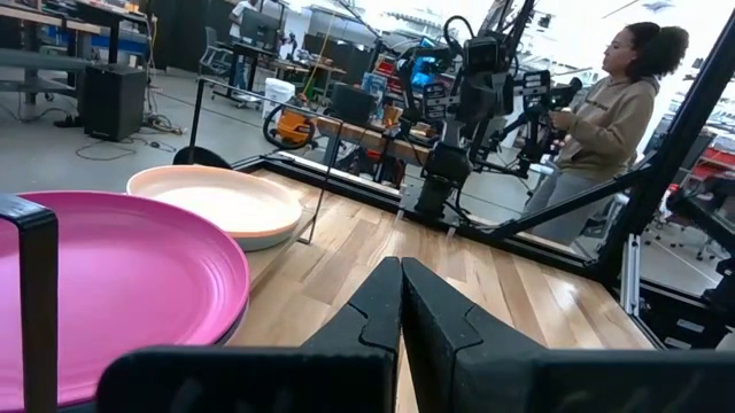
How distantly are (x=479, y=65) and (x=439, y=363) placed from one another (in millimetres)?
638

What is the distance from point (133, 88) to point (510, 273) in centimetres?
364.7

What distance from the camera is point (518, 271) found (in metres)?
0.679

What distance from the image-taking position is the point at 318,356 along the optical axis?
0.113 ft

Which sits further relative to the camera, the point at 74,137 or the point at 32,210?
the point at 74,137

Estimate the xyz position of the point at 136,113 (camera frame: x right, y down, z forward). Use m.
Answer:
(-2.122, -0.877, 3.346)

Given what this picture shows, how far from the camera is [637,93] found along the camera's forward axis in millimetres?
1576

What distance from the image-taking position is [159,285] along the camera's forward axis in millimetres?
292

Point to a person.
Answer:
[603,115]

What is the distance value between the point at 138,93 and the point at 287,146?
1601 mm

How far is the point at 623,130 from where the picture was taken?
1586 millimetres

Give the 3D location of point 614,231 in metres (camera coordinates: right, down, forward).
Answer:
(0.481, 0.043, 0.724)

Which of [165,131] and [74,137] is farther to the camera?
[165,131]

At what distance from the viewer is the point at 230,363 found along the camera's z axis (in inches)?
1.33

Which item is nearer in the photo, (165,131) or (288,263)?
(288,263)

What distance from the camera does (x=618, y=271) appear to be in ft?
2.362

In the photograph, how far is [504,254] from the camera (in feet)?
2.440

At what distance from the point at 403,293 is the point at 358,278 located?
0.428 meters
